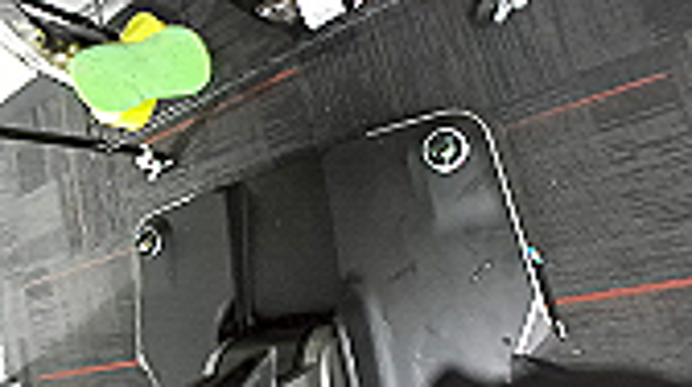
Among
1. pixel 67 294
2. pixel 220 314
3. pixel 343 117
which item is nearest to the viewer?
pixel 220 314

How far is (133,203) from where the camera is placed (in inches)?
42.78

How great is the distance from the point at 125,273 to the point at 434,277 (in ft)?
3.371

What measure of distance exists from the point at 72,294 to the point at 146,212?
45.2cm

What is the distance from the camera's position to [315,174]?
1.907ft

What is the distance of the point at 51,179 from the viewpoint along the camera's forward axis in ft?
4.082

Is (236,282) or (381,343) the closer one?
(381,343)

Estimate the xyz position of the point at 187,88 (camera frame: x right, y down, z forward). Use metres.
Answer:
(-0.269, -0.196, 0.650)

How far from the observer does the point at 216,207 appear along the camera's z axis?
24.04 inches

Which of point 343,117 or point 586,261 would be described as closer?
point 586,261

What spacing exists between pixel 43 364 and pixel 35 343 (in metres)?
0.082

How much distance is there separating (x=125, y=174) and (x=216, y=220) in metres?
0.671

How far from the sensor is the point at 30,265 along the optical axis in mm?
1295

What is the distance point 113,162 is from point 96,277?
1.241 feet

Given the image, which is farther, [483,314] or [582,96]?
[582,96]

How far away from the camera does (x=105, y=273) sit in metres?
1.141

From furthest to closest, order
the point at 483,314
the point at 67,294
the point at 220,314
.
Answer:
the point at 67,294 > the point at 220,314 > the point at 483,314

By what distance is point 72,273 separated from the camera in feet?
3.944

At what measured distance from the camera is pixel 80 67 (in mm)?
599

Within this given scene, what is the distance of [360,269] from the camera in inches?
18.87

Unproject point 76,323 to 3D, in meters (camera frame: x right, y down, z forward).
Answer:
(-0.869, 0.423, 1.194)

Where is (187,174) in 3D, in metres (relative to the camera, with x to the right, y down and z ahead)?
(-0.414, -0.061, 1.001)

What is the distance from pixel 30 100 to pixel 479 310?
1.528 metres
